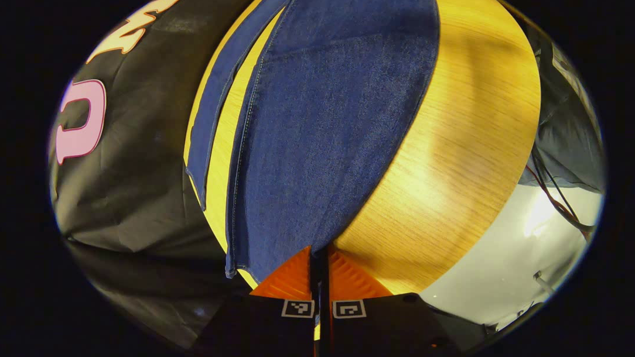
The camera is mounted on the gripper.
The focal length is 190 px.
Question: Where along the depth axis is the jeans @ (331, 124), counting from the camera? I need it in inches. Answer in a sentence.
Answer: Seen from the camera, the jeans @ (331, 124) lies at a depth of 5.2 inches.

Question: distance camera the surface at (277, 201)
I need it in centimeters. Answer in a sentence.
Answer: The depth of the surface at (277, 201) is 17.9 centimeters.

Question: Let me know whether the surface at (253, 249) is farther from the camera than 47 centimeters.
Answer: no

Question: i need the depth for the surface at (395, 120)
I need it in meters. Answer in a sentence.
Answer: The distance between the lens and the surface at (395, 120) is 0.100 meters.

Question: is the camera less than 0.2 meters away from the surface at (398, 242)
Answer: yes

